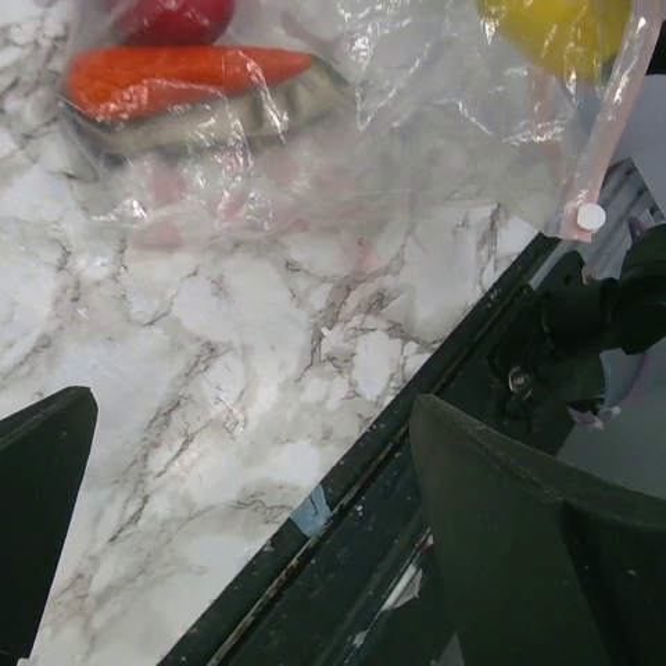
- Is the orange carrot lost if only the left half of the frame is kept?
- no
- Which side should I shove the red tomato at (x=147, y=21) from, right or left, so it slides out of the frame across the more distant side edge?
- left
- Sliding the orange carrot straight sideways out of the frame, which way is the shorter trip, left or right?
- left
